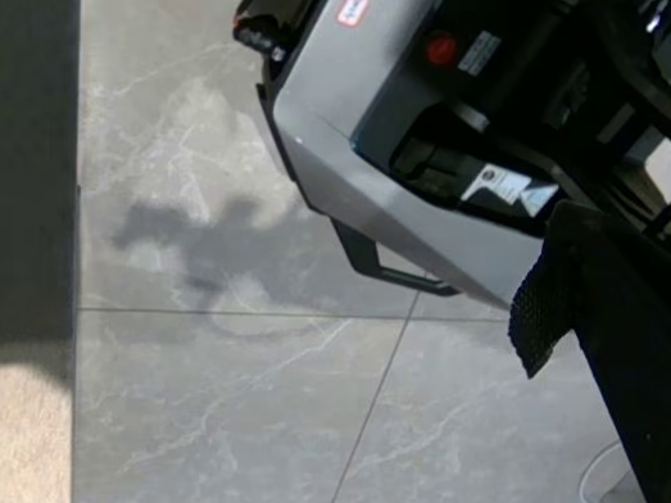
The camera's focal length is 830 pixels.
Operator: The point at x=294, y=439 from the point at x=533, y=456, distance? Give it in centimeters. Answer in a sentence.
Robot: The estimated distance from the point at x=533, y=456 to the point at x=294, y=439 is 42.9 centimeters.
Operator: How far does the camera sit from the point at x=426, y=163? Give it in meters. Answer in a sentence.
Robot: The depth of the point at x=426, y=163 is 0.843 meters.
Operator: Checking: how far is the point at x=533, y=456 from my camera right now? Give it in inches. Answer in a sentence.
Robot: The camera sees the point at x=533, y=456 at a depth of 60.3 inches.
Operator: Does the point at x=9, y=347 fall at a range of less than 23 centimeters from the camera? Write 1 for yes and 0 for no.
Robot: 1
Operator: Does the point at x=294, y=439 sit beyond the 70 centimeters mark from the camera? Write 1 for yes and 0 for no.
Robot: 1
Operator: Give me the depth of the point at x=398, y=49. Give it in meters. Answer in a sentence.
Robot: From where the picture was taken, the point at x=398, y=49 is about 0.739 meters away.
